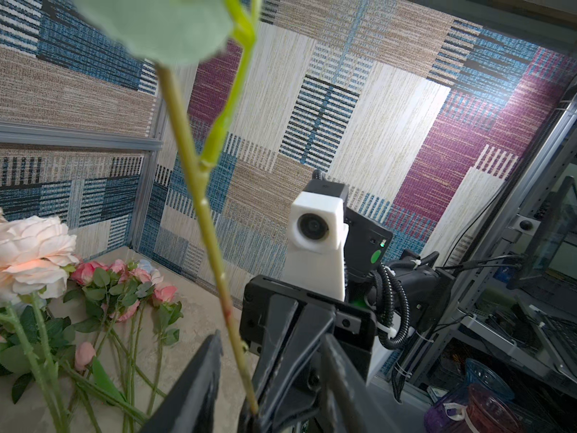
distant one of the surface at x=479, y=203, the surface at x=322, y=219 = surface at x=479, y=203
lens-to-surface at x=108, y=262 distance (inches) = 30
the surface at x=374, y=179 z distance from camera (inches) = 28
viewer distance to the surface at x=315, y=321 (inches) = 6
Euclidean the surface at x=150, y=100–the surface at x=233, y=133 (inches) = 11
